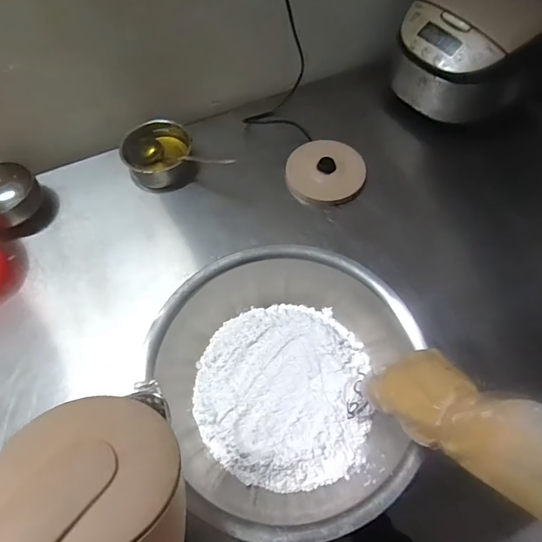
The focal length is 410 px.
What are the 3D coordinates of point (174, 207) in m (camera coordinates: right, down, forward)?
(-0.188, -0.124, 0.795)

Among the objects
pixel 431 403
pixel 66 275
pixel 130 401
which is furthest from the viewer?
pixel 66 275

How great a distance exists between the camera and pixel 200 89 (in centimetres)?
89.1

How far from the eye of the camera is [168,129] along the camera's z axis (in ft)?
2.691

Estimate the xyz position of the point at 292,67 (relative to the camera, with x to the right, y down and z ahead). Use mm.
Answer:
(45, -419, 832)

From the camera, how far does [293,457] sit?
53.3 cm

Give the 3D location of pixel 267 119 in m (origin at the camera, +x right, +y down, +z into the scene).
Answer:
(-0.007, -0.331, 0.884)

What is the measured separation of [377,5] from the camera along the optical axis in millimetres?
846

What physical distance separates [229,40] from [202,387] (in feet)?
2.190

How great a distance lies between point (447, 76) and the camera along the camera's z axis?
0.786 metres

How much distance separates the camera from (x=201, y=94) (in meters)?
0.900

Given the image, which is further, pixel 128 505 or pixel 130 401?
pixel 130 401

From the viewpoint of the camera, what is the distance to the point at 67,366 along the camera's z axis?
65.4cm

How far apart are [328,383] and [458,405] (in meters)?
0.212

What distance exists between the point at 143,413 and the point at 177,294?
0.255 metres

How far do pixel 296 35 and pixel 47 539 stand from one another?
82.9 cm

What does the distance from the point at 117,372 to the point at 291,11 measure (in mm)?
693

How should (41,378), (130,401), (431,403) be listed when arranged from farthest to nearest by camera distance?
(41,378) > (431,403) > (130,401)

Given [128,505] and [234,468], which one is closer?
[128,505]

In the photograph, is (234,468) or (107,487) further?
(234,468)

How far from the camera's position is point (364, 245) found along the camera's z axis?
727 mm

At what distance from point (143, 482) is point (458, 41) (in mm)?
857

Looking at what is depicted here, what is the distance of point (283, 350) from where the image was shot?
2.004 feet
